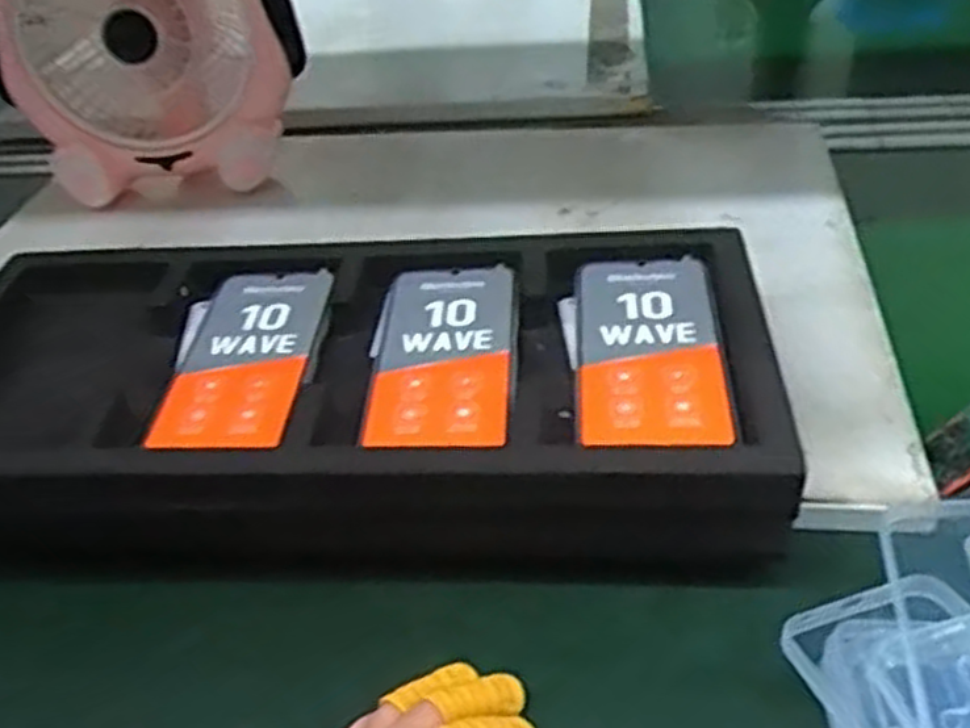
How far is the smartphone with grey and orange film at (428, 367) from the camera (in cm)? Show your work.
Endpoints: (437, 270), (437, 448)
Real size ≈ 10.1 cm
Size in the image = 448 - 270 = 178 px
Focal length ≈ 1000 px
Depth = focal length × real size / size in the image = 1000 × 10.1 / 178 = 56.7 cm
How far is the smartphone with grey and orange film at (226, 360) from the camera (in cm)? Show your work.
Endpoints: (144, 447), (332, 275)
Real size ≈ 14.8 cm
Size in the image = √((332 - 144)² + (447 - 275)²) = 255 px
Depth = focal length × real size / size in the image = 1000 × 14.8 / 255 = 58.0 cm
